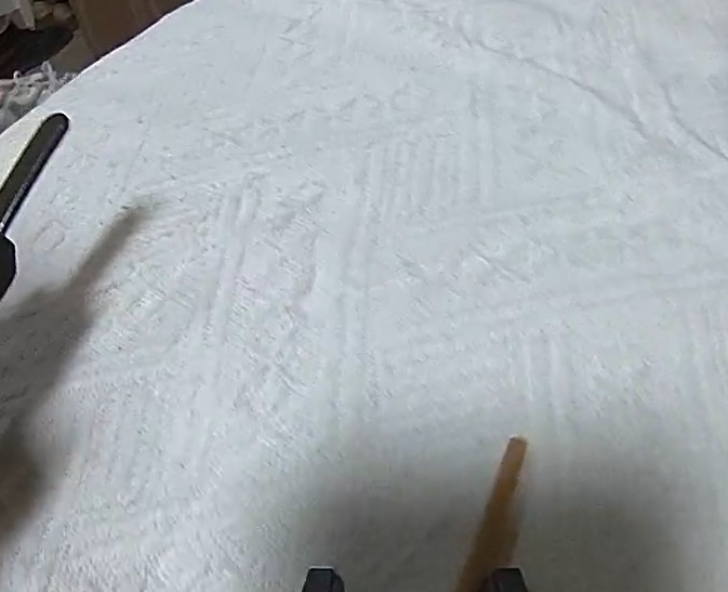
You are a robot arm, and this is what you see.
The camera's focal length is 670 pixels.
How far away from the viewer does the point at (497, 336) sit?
about 15.2 centimetres
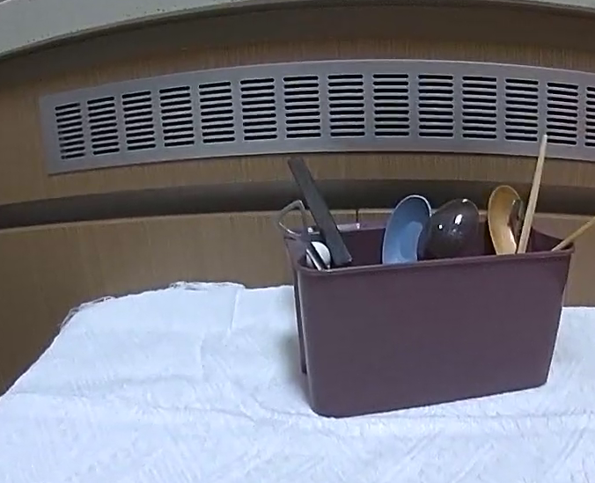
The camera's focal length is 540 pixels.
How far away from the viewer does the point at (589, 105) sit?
about 41.5 centimetres
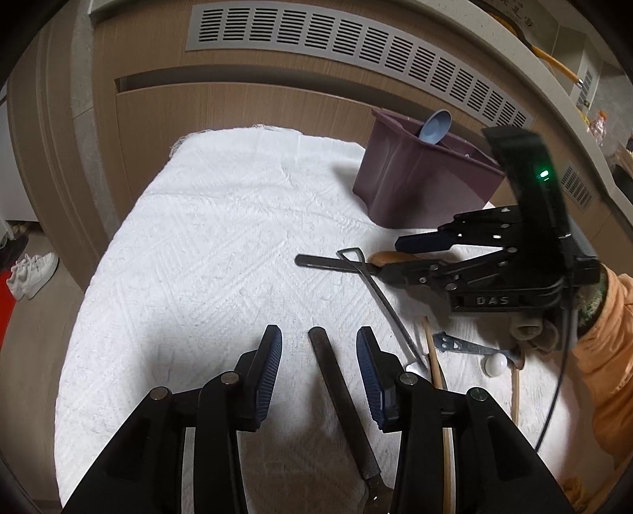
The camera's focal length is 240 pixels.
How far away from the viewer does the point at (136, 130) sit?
about 27.8 centimetres
